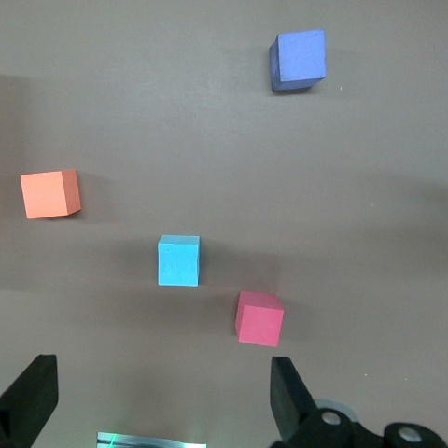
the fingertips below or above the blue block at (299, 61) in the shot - Below.
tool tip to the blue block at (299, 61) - 43 centimetres.
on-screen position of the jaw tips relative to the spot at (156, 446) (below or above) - Above.
